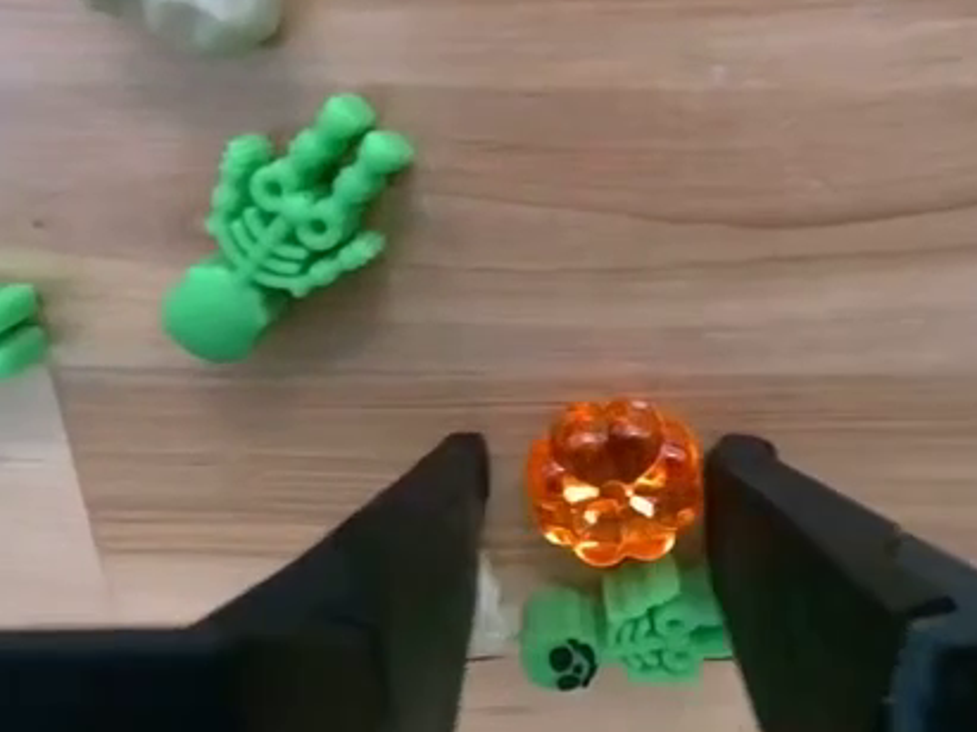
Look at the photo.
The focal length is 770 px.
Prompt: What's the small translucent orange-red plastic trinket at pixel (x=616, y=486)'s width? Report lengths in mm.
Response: About 23 mm.

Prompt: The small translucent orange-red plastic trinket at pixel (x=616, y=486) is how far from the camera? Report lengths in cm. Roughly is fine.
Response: About 10 cm.

